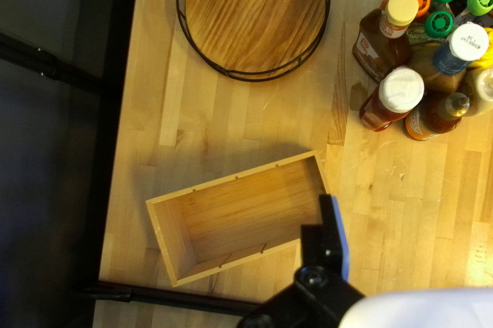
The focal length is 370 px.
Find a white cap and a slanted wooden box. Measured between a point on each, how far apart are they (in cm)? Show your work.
White cap: pixel (401, 85), depth ≈ 46.5 cm
Slanted wooden box: pixel (228, 219), depth ≈ 61.4 cm
Offset across the image ≈ 30.5 cm
Depth offset = 61.4 − 46.5 = 14.9 cm
Straight-line distance = √(offset across the image² + depth offset²) = √(30.5² + 14.9²) = 33.9 cm
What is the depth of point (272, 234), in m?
0.61
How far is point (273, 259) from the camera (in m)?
0.62
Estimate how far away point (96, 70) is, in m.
0.80
